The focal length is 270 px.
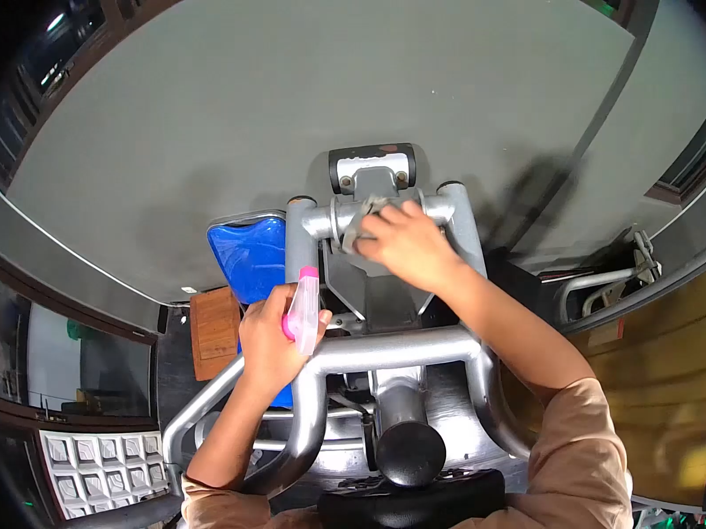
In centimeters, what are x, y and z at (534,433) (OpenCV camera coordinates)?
(25.3, 23.8, 26.1)

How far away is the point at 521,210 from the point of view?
806 mm

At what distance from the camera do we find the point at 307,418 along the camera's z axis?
1.060ft

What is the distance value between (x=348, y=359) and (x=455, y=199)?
0.916 ft

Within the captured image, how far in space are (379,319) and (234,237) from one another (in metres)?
0.52

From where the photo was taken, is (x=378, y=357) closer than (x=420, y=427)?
No

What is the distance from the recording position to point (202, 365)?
1137mm

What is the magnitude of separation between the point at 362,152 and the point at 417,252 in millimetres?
295

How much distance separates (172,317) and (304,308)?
1832mm

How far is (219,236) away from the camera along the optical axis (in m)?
0.80

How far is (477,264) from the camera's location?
35.9 centimetres

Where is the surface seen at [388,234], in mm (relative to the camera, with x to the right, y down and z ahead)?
(43, -37, 327)

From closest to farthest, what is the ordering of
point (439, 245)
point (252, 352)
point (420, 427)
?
point (420, 427) < point (252, 352) < point (439, 245)

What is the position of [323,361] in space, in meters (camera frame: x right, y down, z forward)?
(-0.039, 0.126, 0.339)

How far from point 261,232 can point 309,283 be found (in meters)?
0.58

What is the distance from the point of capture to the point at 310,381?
334 millimetres

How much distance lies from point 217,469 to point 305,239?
1.174ft

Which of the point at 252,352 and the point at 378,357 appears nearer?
the point at 252,352

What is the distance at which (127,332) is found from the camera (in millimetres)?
1296

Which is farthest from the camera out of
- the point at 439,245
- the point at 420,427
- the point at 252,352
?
the point at 439,245

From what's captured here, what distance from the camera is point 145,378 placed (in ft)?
4.34

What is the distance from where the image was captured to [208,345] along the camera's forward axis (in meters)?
1.16

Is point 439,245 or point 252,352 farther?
point 439,245
